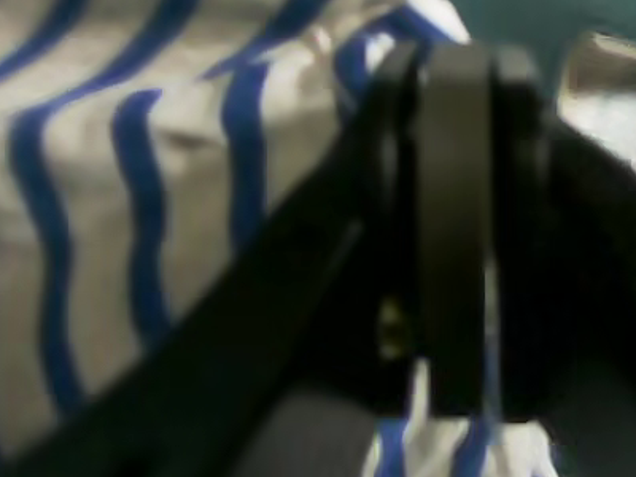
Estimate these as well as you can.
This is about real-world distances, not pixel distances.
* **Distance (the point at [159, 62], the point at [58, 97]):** 2.3 cm
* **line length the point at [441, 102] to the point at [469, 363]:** 2.9 cm
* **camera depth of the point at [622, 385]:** 7.6 cm
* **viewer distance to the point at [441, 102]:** 9.2 cm
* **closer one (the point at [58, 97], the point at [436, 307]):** the point at [436, 307]
